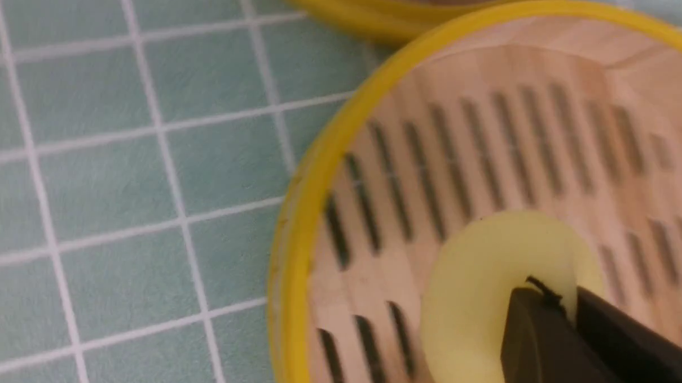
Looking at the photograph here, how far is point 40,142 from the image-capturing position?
0.673 feet

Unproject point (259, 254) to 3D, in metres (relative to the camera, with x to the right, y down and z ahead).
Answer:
(-0.035, 0.027, 0.217)

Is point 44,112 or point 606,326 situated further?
point 44,112

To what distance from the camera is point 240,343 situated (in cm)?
21.0

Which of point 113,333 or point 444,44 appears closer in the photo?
point 444,44

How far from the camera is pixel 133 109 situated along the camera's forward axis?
215mm

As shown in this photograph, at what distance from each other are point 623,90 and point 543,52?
1.57 inches

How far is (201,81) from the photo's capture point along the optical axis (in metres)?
0.222

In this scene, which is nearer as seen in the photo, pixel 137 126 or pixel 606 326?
pixel 606 326

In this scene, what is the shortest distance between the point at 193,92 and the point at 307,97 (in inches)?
1.93

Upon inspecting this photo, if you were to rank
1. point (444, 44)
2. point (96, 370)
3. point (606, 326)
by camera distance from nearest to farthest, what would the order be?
point (606, 326) → point (444, 44) → point (96, 370)

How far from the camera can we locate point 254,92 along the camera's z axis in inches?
8.93

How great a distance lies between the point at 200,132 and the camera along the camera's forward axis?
0.219 meters

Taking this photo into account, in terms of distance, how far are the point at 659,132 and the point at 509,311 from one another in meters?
0.152

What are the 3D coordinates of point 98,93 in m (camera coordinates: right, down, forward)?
(-0.099, -0.040, 0.213)

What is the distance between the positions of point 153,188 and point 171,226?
0.057 feet

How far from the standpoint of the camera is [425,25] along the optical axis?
220 mm

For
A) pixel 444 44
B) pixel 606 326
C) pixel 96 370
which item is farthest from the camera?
pixel 96 370

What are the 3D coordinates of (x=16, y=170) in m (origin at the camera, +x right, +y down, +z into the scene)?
(-0.126, -0.008, 0.202)

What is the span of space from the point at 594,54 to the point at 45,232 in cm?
22.9

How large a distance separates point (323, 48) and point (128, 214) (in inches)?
4.41

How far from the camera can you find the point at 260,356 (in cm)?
21.1

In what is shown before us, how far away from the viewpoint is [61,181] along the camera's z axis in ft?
0.671
